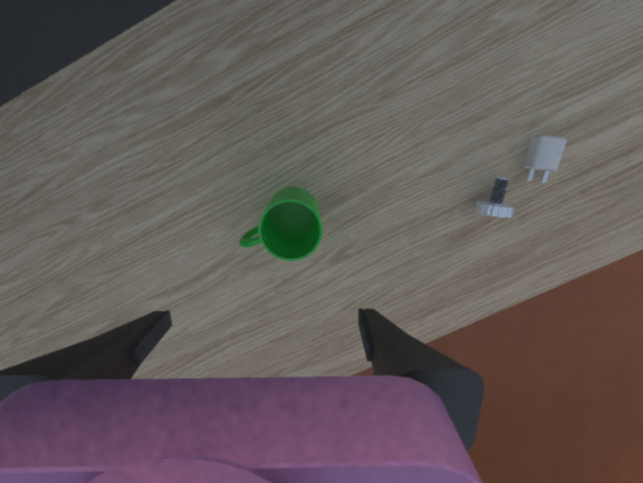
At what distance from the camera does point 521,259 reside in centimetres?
49.1

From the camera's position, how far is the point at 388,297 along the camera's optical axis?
1.644ft

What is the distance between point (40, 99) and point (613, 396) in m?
1.070

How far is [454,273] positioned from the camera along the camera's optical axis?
1.618 ft

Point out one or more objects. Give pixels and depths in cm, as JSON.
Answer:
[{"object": "plug", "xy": [544, 155], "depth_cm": 41.8}, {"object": "bolt", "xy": [496, 200], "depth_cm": 42.7}, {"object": "mug", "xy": [287, 225], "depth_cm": 45.1}]

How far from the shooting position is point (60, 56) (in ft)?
1.846

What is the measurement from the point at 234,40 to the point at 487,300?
1.743 ft

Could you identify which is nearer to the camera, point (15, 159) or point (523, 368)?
point (15, 159)

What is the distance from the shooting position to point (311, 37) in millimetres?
382

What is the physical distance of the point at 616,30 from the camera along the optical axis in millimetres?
396

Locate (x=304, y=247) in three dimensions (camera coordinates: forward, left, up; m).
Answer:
(0.396, 0.021, -0.007)

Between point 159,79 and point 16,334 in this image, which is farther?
point 16,334

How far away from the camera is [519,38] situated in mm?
393

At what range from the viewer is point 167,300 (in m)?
0.484

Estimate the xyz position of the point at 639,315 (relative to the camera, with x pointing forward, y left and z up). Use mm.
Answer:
(725, -747, -173)

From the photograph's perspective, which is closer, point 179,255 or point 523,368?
point 179,255

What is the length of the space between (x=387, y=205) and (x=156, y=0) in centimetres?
54.7

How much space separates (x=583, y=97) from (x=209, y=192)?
0.529 metres
